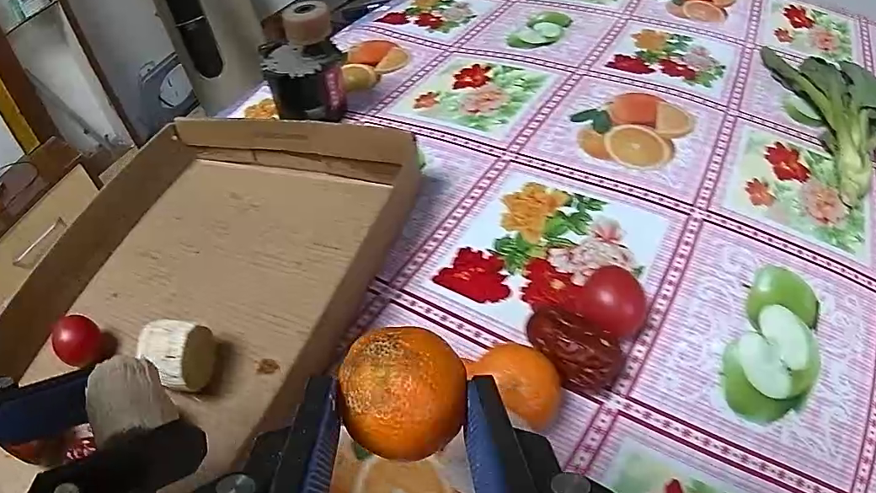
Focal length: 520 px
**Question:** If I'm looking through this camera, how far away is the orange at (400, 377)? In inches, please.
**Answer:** From where the picture was taken, the orange at (400, 377) is about 4.4 inches away.

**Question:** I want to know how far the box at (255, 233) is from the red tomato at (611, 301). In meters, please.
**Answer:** The estimated distance from the red tomato at (611, 301) to the box at (255, 233) is 0.207 meters.

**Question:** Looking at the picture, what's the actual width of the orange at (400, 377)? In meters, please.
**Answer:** The real width of the orange at (400, 377) is roughly 0.028 meters.

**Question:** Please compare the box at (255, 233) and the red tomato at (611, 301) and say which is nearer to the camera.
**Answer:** The nearer to the camera, of the box at (255, 233) and the red tomato at (611, 301), is the red tomato.

